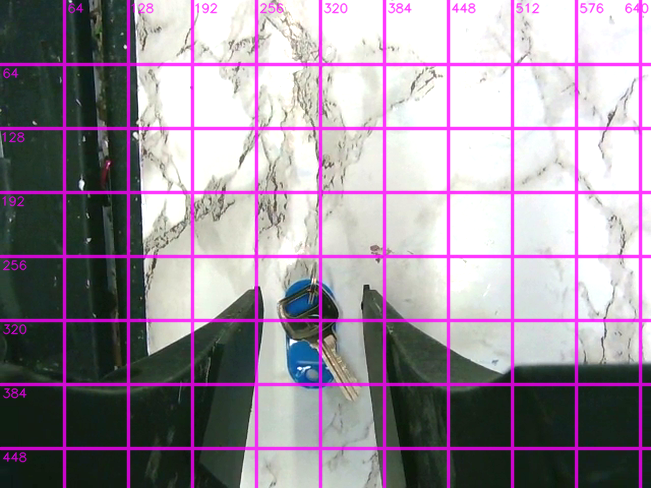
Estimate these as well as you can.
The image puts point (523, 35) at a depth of 14.5 cm.
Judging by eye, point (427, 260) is 16.1 cm from the camera.
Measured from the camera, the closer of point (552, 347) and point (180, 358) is point (180, 358).
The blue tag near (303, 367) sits 17.3 cm from the camera.
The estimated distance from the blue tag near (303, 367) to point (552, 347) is 10.2 cm.
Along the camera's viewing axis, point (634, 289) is 14.9 cm out.
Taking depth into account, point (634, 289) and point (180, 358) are 16.1 cm apart.
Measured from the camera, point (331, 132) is 16.2 cm away.
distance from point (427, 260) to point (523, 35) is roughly 9.1 cm
